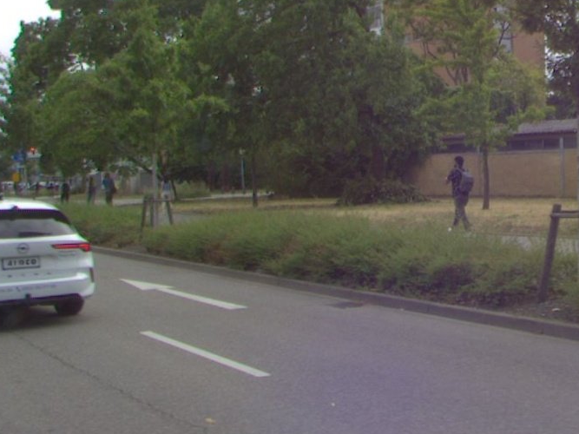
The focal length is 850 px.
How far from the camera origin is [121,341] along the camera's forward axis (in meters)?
9.17

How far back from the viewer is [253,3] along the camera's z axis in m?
31.6

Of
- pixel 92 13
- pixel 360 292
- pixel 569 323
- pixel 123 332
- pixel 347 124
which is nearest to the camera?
pixel 569 323

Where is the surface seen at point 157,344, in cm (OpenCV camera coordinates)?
(-124, 120, 899)

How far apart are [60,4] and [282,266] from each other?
234 ft

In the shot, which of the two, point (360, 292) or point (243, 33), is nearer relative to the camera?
point (360, 292)

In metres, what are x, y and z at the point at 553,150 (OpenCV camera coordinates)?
(11.70, -2.83, 36.68)

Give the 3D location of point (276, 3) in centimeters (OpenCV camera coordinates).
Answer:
(-41, -732, 3116)

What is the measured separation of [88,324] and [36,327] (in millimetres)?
522

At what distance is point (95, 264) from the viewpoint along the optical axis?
34.4 ft

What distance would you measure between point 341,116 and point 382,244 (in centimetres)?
1949

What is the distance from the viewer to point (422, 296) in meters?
10.8

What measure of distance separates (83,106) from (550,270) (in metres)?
38.2

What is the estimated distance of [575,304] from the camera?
854 cm

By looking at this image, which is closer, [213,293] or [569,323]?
[569,323]

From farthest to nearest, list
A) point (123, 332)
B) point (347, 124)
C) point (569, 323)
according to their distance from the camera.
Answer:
point (347, 124), point (123, 332), point (569, 323)

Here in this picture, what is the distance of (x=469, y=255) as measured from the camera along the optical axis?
10736 millimetres

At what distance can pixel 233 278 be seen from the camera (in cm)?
1506

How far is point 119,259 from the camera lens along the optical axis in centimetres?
1962

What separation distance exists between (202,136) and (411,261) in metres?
23.3

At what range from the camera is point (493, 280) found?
9620 mm

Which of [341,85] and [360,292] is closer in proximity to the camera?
[360,292]

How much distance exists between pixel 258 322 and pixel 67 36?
7322cm
